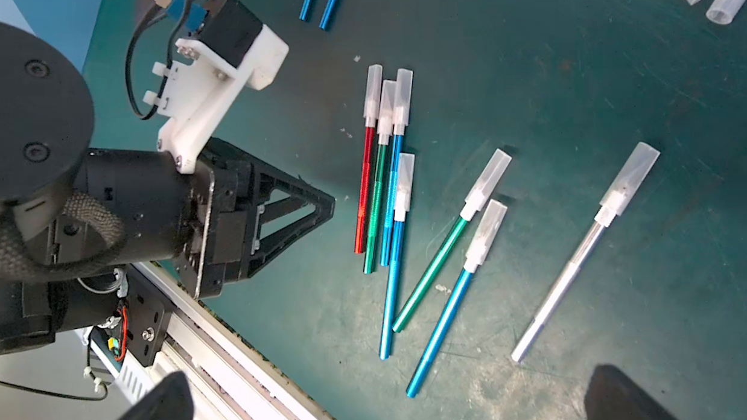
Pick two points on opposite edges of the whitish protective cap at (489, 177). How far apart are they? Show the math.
Actual size ≈ 4.9 cm
Edges: (464, 218), (505, 153)
Apparent size = √((505 - 464)² + (218 - 153)²) = 77 px
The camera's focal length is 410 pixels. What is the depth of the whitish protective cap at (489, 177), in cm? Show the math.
Distance = focal length × actual size / apparent size = 410 × 4.9 / 77 = 26.1 cm
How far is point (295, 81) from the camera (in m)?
0.38
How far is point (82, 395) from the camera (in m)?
0.49
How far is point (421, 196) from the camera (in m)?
0.30
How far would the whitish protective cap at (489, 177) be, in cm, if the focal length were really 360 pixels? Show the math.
Distance = focal length × actual size / apparent size = 360 × 4.9 / 77 = 22.9 cm
